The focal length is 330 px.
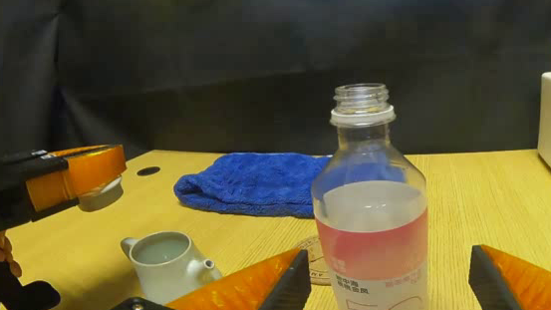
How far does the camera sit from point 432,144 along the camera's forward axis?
0.533 meters

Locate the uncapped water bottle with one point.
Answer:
[371,230]

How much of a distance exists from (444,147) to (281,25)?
0.403 metres

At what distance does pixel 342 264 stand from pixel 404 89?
459mm

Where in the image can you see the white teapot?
(164, 262)

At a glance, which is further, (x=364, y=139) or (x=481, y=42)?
(x=481, y=42)

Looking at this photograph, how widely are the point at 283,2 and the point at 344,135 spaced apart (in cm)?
51.7

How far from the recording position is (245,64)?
2.073 ft

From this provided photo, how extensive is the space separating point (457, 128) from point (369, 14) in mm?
282

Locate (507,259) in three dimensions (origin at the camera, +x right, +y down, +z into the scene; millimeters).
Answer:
(93, 56, 106)

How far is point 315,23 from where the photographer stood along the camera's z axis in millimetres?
539

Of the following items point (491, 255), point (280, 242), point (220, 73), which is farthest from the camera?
point (220, 73)

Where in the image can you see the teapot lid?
(100, 196)

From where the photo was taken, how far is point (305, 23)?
547mm

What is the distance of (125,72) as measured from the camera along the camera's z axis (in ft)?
2.594

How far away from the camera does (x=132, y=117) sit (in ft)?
2.735

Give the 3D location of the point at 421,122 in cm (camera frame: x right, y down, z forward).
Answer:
(25.8, -6.4, 52.6)

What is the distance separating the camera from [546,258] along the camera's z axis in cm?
19.7

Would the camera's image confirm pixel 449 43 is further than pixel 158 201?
No

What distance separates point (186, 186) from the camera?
50.0cm
